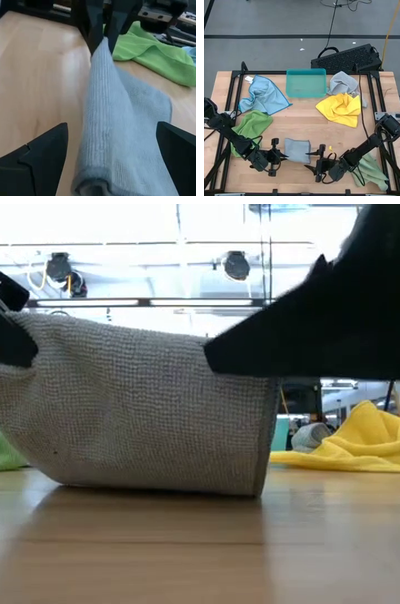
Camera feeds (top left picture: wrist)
Sideways, where's the ridge at pixel (102, 109) compared to the fingertips? Tell me briefly.
=> Just about 0.6 cm to the left.
If the gripper moves 2 cm in the direction it points, is it still short of the ridge at pixel (102, 109), or not?
=> no
Based on the wrist camera, what up or down move of the end effector aligns it with the ridge at pixel (102, 109)? Answer in a sentence.
=> Offset is 1.0 cm up.
